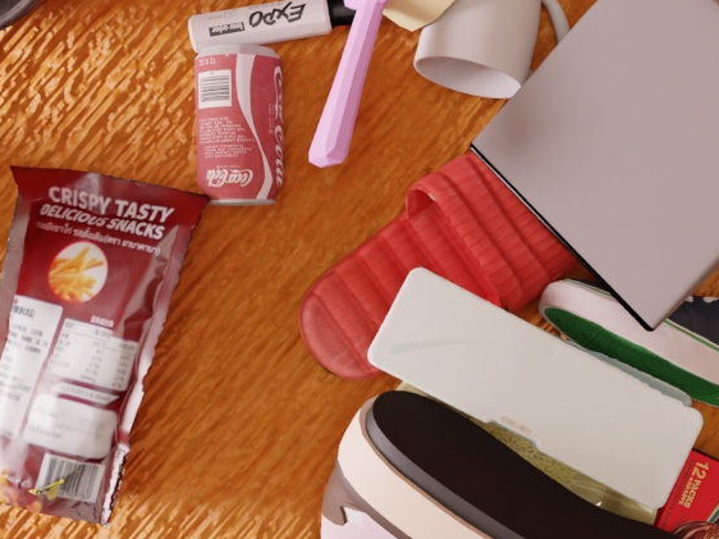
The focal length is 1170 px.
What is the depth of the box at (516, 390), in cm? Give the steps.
Edges: (387, 310), (685, 464)
Physical size ~ 20.0 cm
Apparent size = sqrt((685 - 387)**2 + (464 - 310)**2) = 335 px
Distance from the camera = focal length * physical size / apparent size = 1170 * 20.0 / 335 = 69.9 cm
